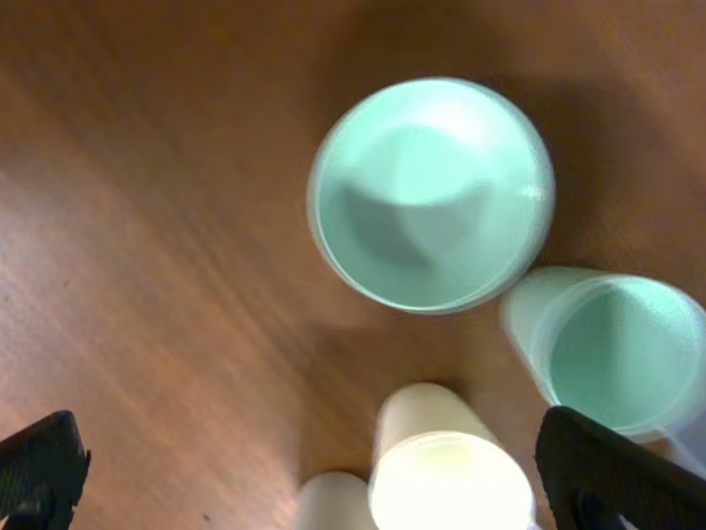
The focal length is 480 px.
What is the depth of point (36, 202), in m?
0.310
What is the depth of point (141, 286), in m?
0.316
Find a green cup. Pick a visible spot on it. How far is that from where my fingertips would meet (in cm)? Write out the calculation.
Where the fingertips would meet: pixel (311, 435), depth ≈ 9.5 cm
Green cup: pixel (430, 184), depth ≈ 28.9 cm
Forward = object depth - fingertip depth = 28.9 - 9.5 = 19.4 cm
Right of the fingertips ≈ 6.9 cm
Down from the fingertips ≈ -8.3 cm
Straight-line distance = √(forward² + right² + down²) = √(19.4² + 6.9² + (-8.3)²) = 22.2 cm
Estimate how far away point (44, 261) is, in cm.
31.8
